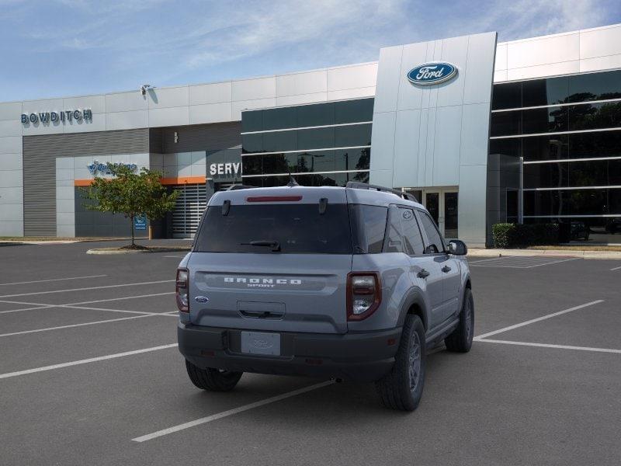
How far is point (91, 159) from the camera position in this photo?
45.5m

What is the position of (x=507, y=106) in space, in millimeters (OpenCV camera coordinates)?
(9171, -5915, 30906)

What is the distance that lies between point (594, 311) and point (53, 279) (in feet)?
42.8

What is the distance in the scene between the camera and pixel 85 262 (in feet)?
76.7

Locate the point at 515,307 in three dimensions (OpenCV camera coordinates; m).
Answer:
(3.48, 1.27, 11.23)

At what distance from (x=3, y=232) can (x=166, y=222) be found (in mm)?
13475

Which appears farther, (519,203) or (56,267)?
(519,203)

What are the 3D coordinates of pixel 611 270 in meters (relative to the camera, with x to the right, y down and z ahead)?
(8.43, 1.06, 18.59)

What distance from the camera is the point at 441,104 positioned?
3017 centimetres

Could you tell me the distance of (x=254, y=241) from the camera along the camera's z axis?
17.1 ft

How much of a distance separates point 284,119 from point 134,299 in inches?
993

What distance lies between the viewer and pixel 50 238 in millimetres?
44438

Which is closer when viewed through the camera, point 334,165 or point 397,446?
point 397,446

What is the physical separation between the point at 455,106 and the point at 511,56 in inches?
160

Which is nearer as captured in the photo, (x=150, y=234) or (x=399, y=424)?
(x=399, y=424)

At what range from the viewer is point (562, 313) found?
34.6 ft

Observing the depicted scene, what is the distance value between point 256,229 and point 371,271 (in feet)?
3.39

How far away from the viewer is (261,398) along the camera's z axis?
5703 millimetres

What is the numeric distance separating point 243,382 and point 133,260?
63.6ft

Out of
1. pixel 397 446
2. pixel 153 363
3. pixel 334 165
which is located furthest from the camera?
pixel 334 165

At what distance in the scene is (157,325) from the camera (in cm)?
954

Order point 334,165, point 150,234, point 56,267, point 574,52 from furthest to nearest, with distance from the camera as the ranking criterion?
point 150,234 → point 334,165 → point 574,52 → point 56,267

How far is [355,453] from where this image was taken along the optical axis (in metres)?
4.36
